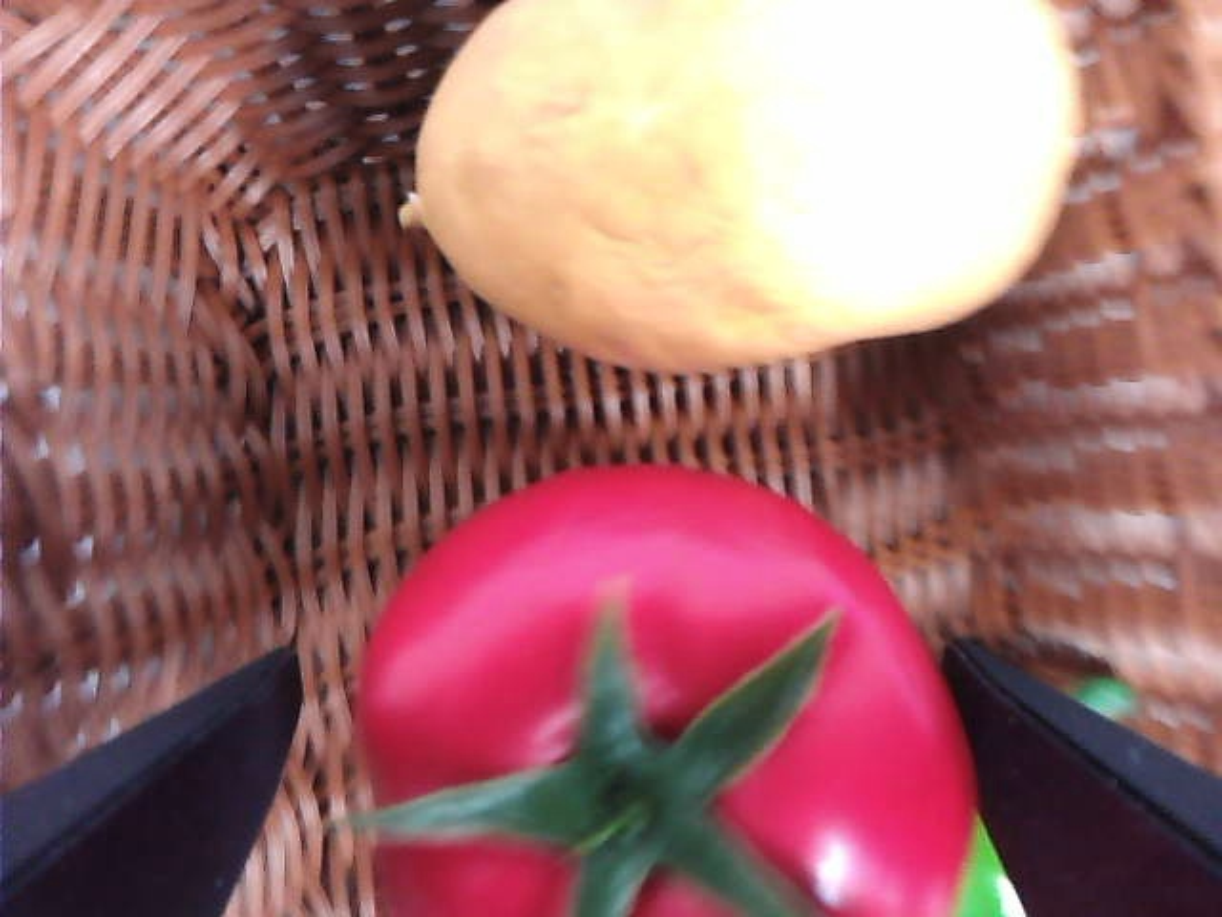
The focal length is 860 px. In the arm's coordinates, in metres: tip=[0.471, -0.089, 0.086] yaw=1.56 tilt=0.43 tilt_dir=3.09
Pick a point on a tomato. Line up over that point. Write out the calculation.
Tomato: at (659, 709)
Where the gripper would land: (632, 668)
Offset right in the picture ≈ 0.002 m
Offset up in the picture ≈ 0.000 m
Picture right, in the arm's axes = (cos(yaw), sin(yaw)) = (cos(1.56), sin(1.56)) = (0.011, 1.000)
Picture up, in the arm's axes = (-sin(yaw), cos(yaw)) = (-1.000, 0.011)
Move = offset right × picture right + offset up × picture up = 0.002 × (0.011, 1.000) + 0.000 × (-1.000, 0.011) = (0.000, 0.002) m
Target = tip + move = (0.471, -0.089) + (0.000, 0.002) = (0.471, -0.087) m
Distance to move = √(0.000² + 0.002²) = 0.002 m
Lined up already (within 0.02 m)? 0.002 < 0.02, so yes
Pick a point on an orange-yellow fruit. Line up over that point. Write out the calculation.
Orange-yellow fruit: at (755, 161)
Where the gripper would land: (632, 668)
Offset right in the picture ≈ 0.014 m
Offset up in the picture ≈ 0.064 m
Picture right, in the arm's axes = (cos(yaw), sin(yaw)) = (cos(1.56), sin(1.56)) = (0.011, 1.000)
Picture up, in the arm's axes = (-sin(yaw), cos(yaw)) = (-1.000, 0.011)
Move = offset right × picture right + offset up × picture up = 0.014 × (0.011, 1.000) + 0.064 × (-1.000, 0.011) = (-0.064, 0.015) m
Target = tip + move = (0.471, -0.089) + (-0.064, 0.015) = (0.407, -0.074) m
Distance to move = √((-0.064)² + 0.015²) = 0.066 m
Lined up already (within 0.02 m)? 0.066 ≥ 0.02, so no
